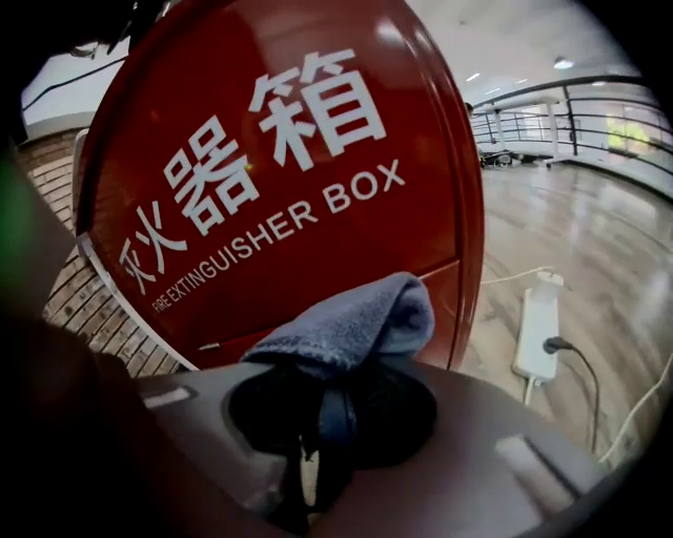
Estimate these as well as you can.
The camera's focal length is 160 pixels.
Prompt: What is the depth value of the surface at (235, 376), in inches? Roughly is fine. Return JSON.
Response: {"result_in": 2}

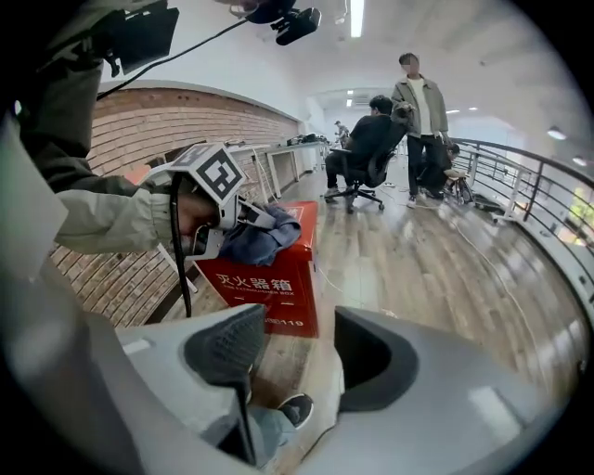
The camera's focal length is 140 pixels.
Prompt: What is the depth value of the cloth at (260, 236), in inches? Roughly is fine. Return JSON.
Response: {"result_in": 10}

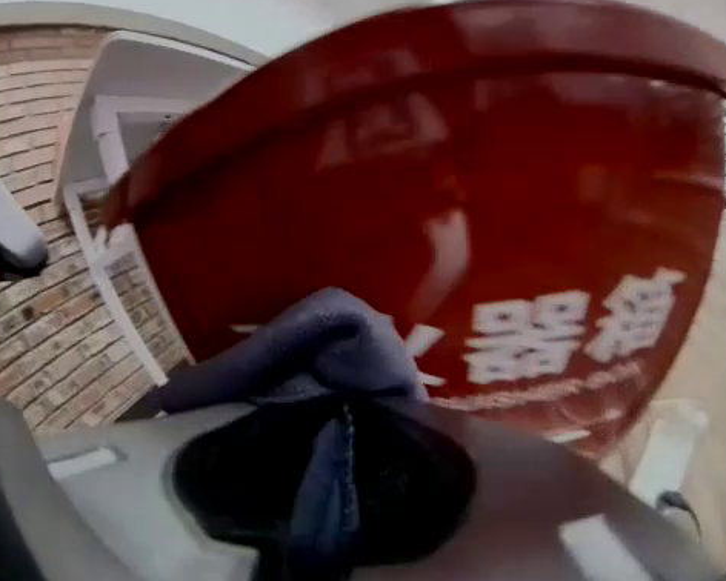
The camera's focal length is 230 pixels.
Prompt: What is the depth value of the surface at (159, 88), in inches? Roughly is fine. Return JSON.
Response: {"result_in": 7}

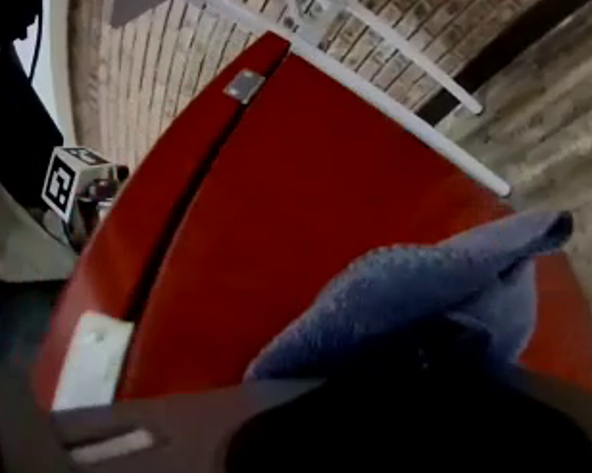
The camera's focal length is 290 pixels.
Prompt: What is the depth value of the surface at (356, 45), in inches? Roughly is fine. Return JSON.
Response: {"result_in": 31}

